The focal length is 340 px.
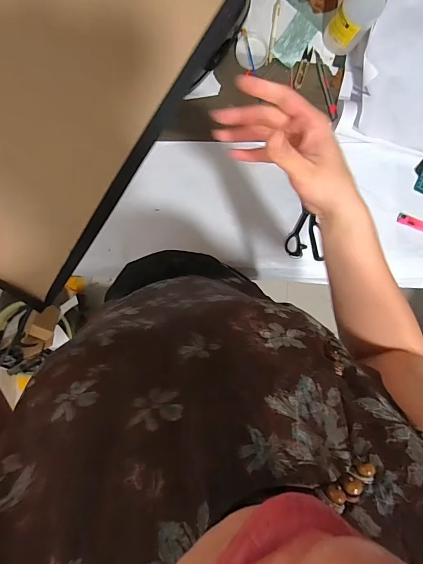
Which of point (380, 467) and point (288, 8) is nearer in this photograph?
point (380, 467)

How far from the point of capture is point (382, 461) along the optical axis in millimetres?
211

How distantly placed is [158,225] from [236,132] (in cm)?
43.3

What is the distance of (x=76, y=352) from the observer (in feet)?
0.933

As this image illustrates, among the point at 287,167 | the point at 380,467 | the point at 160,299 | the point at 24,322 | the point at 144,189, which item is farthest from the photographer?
the point at 24,322

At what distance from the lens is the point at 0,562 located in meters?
0.182

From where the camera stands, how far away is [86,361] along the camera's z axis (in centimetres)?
27.4

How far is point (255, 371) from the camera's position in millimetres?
247

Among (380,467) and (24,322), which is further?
(24,322)

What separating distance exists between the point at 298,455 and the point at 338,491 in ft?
0.084

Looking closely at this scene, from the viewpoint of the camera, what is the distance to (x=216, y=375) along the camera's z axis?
24.5 centimetres

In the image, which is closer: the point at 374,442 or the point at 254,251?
the point at 374,442

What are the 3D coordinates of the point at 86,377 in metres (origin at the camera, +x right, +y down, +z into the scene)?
(-0.092, 0.070, 0.257)

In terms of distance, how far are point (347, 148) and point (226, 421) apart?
2.393 feet

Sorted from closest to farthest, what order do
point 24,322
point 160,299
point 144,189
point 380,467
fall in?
point 380,467
point 160,299
point 144,189
point 24,322

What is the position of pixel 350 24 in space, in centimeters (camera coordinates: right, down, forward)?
(28.2, -52.1, 67.3)

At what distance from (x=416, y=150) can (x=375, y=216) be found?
0.576 feet

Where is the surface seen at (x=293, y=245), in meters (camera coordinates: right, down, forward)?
(0.184, -0.084, 0.774)

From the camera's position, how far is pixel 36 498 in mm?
205

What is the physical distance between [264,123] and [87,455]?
315mm

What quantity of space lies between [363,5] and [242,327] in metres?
0.730

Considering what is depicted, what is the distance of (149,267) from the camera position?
58.6cm

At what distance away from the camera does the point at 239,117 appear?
334 millimetres
